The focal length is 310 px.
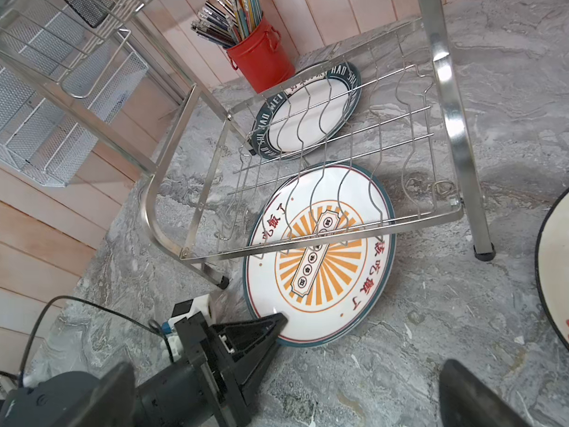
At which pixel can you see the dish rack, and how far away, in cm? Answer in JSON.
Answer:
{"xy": [440, 71], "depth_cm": 20.2}

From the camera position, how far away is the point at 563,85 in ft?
1.019

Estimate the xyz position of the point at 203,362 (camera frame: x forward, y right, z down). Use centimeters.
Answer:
(27.2, -6.9, 11.9)

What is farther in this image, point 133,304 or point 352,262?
point 133,304

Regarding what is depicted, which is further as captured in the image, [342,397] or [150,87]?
[150,87]

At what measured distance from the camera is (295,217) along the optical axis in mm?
402

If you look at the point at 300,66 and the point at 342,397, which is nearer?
the point at 342,397

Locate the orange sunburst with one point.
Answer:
[320,250]

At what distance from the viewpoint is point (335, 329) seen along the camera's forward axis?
298 millimetres

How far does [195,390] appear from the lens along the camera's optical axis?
0.275 m

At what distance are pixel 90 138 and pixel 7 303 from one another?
1.166 ft

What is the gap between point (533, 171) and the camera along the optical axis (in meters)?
0.287

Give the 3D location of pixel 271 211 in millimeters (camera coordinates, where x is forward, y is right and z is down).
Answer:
(426, -19, -3)

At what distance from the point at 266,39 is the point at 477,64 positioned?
0.335 m

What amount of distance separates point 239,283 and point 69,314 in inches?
16.74

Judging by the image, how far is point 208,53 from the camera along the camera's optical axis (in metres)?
0.758

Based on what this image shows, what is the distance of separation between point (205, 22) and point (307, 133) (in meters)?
0.260

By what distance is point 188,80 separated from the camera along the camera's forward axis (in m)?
0.439

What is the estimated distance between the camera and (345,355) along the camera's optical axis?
0.300m
